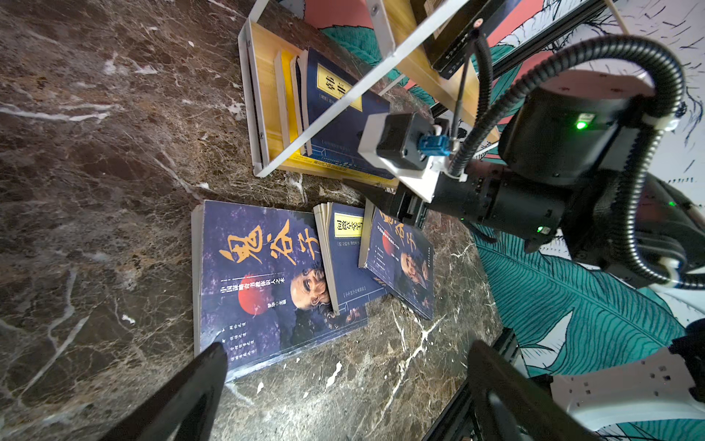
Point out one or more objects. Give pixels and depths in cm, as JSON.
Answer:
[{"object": "yellow label", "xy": [331, 82], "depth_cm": 33.6}]

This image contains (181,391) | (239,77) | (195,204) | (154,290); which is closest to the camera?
(181,391)

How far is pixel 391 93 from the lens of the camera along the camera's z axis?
67.4 cm

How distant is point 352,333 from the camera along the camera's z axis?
0.336m

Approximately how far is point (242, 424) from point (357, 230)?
0.243 metres

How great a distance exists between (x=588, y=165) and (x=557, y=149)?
27 millimetres

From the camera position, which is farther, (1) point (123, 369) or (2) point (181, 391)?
(1) point (123, 369)

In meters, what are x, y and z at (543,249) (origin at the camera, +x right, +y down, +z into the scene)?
(0.571, 0.098, 0.709)

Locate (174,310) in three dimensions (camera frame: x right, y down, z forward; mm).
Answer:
(-146, 78, 212)

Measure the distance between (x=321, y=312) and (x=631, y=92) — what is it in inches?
11.99

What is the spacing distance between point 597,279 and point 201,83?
0.939 metres

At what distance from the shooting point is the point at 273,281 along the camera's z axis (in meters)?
0.262

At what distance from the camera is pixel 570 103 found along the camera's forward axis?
14.9cm

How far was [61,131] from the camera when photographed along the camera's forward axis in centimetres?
19.7

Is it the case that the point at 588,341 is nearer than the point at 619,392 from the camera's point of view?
No

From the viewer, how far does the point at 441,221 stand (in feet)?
2.128

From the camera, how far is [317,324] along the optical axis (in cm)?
28.6

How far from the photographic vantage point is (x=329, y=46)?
0.525 meters
